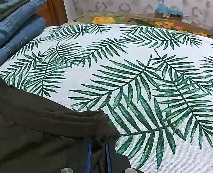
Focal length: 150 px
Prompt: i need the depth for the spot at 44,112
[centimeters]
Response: 16.0

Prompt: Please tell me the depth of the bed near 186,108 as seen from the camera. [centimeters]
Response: 16.2

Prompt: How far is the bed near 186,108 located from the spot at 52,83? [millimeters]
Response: 178

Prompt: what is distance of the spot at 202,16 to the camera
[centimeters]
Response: 149.2

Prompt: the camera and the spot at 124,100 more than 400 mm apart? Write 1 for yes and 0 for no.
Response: 0

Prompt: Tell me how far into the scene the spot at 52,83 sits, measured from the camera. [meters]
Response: 0.213

